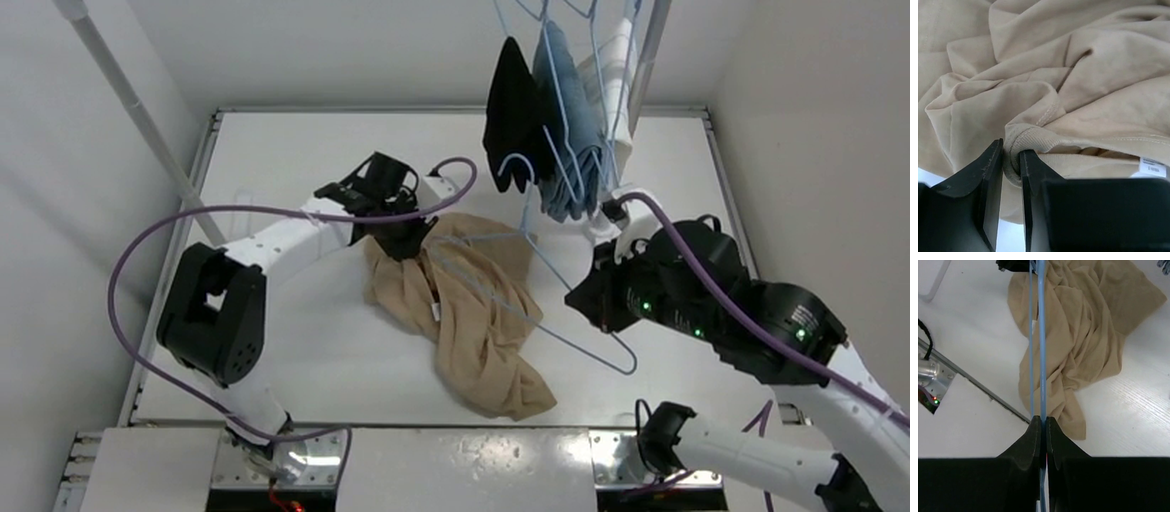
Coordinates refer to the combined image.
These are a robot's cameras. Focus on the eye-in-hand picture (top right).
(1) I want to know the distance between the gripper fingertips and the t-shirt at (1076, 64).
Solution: 7.6 centimetres.
